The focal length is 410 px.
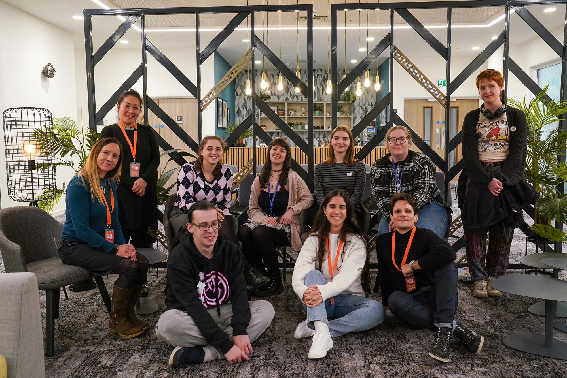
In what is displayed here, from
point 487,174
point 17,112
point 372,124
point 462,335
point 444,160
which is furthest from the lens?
point 372,124

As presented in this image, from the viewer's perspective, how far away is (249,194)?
417 cm

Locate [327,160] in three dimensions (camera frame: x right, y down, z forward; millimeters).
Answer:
(365, -239, 3422)

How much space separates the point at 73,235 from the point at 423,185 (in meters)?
2.36

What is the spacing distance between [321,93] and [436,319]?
941 cm

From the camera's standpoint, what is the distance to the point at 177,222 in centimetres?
301

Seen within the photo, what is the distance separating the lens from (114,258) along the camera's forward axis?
7.90 ft

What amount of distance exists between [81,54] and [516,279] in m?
9.71

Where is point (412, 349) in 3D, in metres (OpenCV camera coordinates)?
(0.69, 0.87, 2.23)

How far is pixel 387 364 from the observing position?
6.82 feet

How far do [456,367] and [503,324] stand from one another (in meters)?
0.76

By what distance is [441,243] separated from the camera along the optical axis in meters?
2.35

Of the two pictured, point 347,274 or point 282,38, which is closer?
point 347,274

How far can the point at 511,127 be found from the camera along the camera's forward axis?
9.77ft

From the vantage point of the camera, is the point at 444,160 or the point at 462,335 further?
the point at 444,160

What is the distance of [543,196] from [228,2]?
4.99 metres

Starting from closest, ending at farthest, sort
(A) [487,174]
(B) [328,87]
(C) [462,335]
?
(C) [462,335]
(A) [487,174]
(B) [328,87]

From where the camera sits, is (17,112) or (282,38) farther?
(282,38)

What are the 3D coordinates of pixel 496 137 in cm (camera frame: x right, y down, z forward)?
(155, -38, 301)

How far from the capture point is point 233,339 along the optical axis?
2.12m

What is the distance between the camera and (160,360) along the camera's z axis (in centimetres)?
215

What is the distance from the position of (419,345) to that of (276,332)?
816 mm

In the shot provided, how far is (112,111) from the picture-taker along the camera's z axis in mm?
9367
